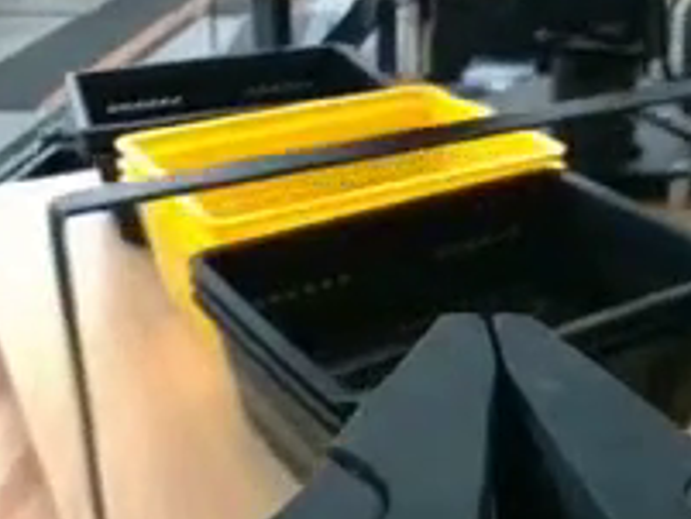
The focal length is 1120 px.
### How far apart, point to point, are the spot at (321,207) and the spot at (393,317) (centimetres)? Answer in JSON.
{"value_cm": 4.9}

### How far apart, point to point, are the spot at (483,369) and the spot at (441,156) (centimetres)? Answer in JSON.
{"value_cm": 39.6}

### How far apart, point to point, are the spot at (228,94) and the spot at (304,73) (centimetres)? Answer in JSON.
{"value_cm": 4.4}

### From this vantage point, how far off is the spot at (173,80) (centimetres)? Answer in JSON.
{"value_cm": 61.0}

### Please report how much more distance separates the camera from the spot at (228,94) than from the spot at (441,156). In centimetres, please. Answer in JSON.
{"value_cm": 13.8}

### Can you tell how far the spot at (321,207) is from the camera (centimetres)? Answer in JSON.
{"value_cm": 39.6}

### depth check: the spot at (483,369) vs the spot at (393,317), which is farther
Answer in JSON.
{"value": "spot at (393,317)"}

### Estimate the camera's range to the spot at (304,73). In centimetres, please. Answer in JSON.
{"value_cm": 62.6}

